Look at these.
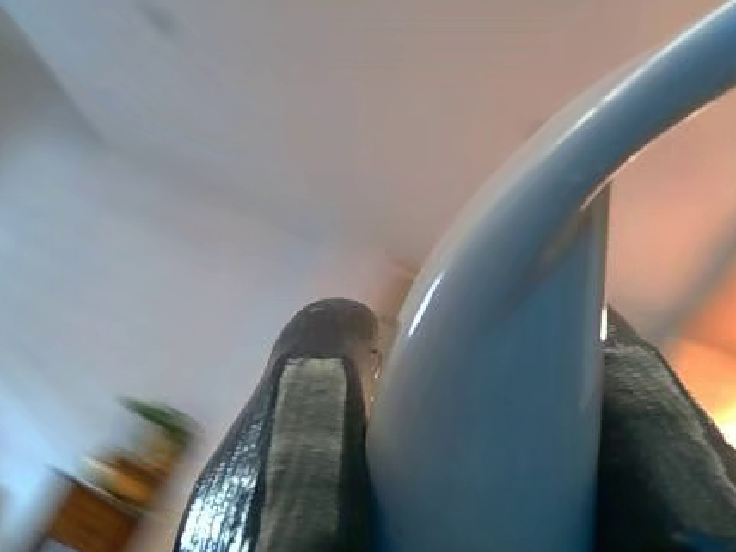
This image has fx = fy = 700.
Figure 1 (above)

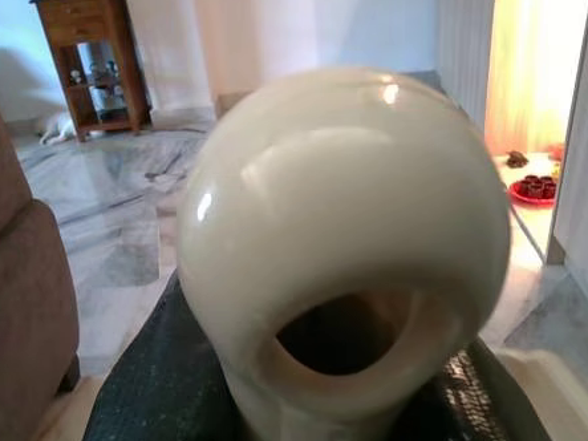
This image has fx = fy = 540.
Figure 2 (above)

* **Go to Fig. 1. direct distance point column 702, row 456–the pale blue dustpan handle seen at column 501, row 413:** 16 millimetres
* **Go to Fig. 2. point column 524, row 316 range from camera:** 1225 millimetres
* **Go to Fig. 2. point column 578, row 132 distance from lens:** 1192 millimetres
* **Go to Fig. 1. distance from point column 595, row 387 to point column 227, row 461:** 33 millimetres
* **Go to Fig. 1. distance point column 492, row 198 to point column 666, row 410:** 24 millimetres
